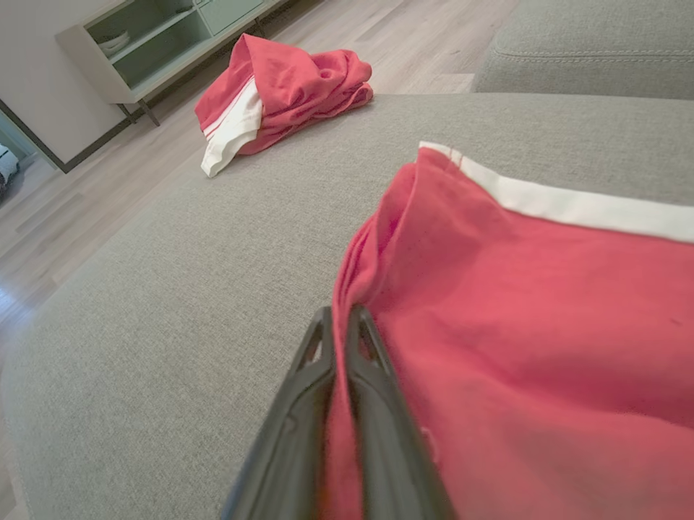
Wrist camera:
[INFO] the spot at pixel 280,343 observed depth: 7.8 inches
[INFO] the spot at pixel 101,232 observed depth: 50.3 inches
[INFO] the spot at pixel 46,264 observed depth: 49.7 inches
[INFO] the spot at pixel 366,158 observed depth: 11.7 inches
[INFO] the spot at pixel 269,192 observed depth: 12.3 inches
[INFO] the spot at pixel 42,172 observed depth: 82.4 inches
